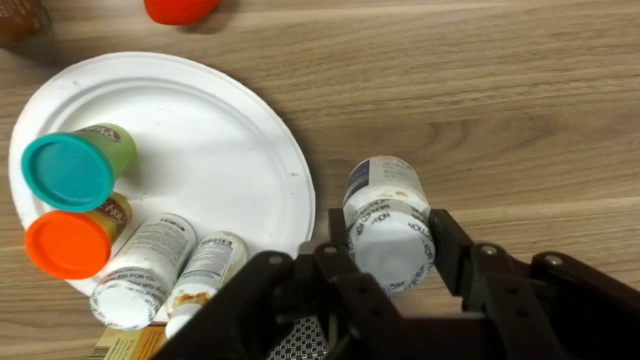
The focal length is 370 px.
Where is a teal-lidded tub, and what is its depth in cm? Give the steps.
Pixel: (70, 172)
Edge pixels: (73, 131), (89, 211)
Size in pixels = √((89 - 73)² + (211 - 131)²) = 82 px
True size ≈ 5.0 cm
Depth = focal length · true size / size in pixels = 370 · 5.0 / 82 = 22.6 cm
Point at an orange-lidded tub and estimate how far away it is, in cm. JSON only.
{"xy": [70, 245], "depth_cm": 24.3}
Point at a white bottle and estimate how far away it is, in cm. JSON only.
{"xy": [387, 187], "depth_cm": 17.2}
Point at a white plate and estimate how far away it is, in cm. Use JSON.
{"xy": [214, 150], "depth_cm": 27.5}
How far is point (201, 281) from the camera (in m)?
0.239
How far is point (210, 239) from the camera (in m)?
0.290
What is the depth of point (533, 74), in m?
0.263
